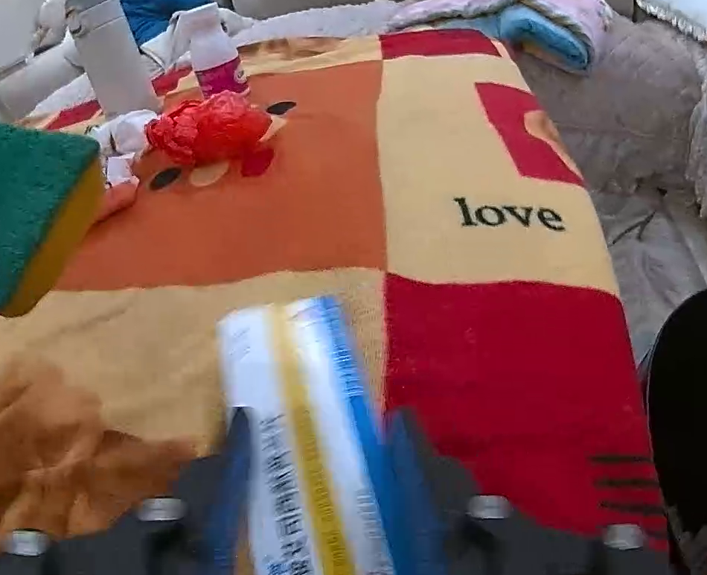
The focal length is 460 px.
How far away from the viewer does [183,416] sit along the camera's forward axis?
0.16 meters

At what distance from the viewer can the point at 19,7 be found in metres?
1.42

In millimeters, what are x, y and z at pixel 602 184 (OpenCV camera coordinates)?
(623, -259, 1006)

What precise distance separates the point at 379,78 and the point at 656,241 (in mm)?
836

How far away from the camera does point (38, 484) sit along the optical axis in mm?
146

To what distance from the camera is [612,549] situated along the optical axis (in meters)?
0.06

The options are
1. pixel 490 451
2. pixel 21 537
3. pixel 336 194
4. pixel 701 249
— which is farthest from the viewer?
pixel 701 249

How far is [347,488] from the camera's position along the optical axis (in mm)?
102

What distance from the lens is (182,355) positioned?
186mm

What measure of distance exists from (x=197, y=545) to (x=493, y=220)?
0.641 ft

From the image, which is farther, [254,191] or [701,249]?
[701,249]

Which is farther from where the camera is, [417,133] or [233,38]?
[233,38]

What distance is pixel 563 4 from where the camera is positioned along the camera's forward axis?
2.509ft

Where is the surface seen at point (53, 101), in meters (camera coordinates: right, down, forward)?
(-1.053, -0.684, 1.290)

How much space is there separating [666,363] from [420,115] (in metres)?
0.23

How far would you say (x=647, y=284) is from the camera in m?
0.81

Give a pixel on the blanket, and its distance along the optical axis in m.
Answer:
(459,135), 0.287 m
